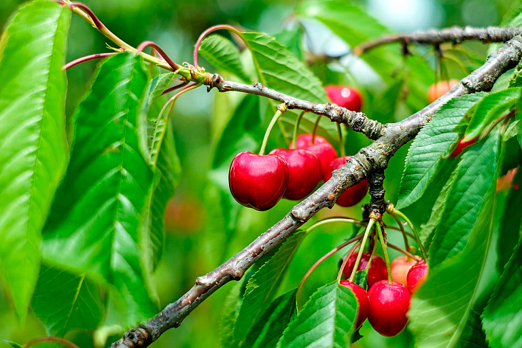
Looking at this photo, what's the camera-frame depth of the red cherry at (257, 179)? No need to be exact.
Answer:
287 millimeters
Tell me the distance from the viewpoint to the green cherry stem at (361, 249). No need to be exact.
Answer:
280 millimeters
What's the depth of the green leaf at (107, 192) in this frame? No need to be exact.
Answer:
253 millimeters
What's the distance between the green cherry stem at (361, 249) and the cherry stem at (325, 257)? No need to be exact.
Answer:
21 millimeters
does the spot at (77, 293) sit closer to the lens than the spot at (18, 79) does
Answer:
no
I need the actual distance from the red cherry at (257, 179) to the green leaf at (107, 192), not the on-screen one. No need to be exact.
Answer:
63 millimeters
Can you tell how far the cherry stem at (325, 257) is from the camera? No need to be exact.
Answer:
296 millimeters
